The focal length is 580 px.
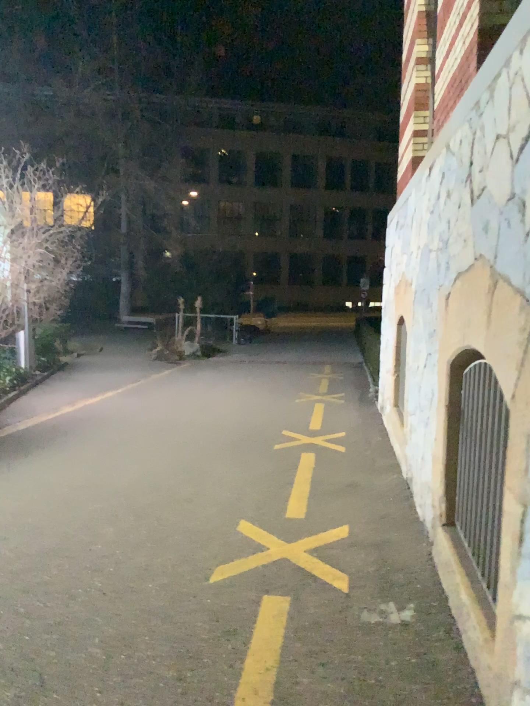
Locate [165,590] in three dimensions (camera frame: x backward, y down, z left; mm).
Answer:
(-3262, 1369, 549)

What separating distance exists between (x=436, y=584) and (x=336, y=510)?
3.95 ft

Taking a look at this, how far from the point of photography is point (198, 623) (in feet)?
9.61

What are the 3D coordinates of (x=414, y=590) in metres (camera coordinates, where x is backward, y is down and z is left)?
(-3.26, 1.37, -0.84)

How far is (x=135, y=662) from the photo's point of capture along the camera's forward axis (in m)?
2.63

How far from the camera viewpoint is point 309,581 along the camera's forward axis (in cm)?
334

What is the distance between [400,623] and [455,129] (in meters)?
2.64

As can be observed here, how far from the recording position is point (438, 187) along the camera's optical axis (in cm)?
365

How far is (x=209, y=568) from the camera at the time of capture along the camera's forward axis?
139 inches

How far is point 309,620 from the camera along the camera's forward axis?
2938mm

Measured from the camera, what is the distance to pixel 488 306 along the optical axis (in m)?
2.46

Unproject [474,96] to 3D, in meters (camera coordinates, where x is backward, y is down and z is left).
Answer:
(-2.50, -1.06, -0.90)

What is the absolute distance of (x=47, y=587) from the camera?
330cm

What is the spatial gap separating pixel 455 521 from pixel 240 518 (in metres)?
1.75

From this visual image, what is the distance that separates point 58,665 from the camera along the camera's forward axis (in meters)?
2.60

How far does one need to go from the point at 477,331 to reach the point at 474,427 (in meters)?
0.50
